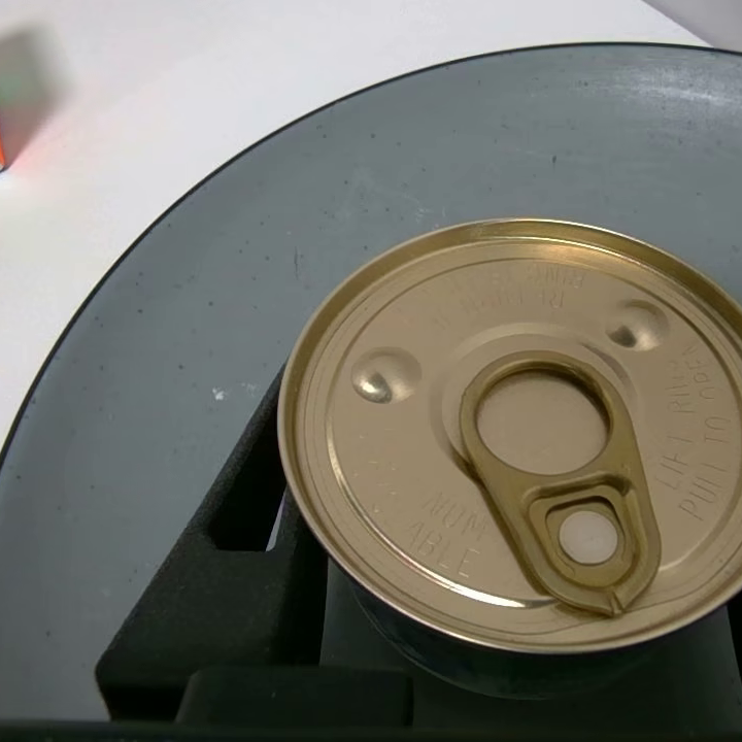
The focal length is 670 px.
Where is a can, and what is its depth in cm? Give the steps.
Position in the image: (539, 424)
Endpoints: (408, 241), (672, 631)
Span in the image = √((672 − 408)² + (631 − 241)²) = 471 px
Real span ≈ 6.7 cm
Distance from the camera = focal length × real span ÷ span in the image = 670 × 6.7 ÷ 471 = 9.5 cm
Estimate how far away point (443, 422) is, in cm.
9.4
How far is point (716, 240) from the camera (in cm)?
17.7
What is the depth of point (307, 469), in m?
0.090
